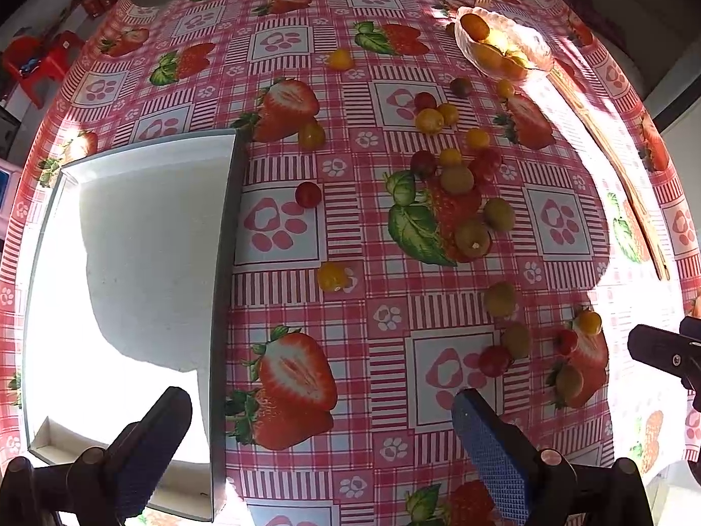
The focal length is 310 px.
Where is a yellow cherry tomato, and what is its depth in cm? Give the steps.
Location: (332, 279)
Edge pixels: (325, 262), (337, 290)
Size in pixels = √((337 − 325)² + (290 − 262)²) = 30 px
Real size ≈ 2.2 cm
Distance from the camera = focal length × real size ÷ size in pixels = 310 × 2.2 ÷ 30 = 22.7 cm
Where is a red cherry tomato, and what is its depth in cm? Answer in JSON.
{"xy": [493, 361], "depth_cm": 19.0}
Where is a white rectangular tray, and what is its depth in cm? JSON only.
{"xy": [129, 299], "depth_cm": 22.5}
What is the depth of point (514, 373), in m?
0.203
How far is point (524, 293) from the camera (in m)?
0.212
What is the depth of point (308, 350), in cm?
21.6
